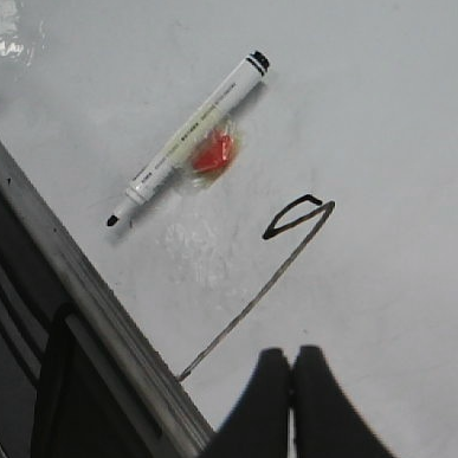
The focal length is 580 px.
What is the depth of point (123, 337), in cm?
33.6
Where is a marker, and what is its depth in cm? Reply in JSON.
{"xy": [252, 69], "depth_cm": 36.2}
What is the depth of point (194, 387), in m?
0.312
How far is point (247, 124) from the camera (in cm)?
36.9
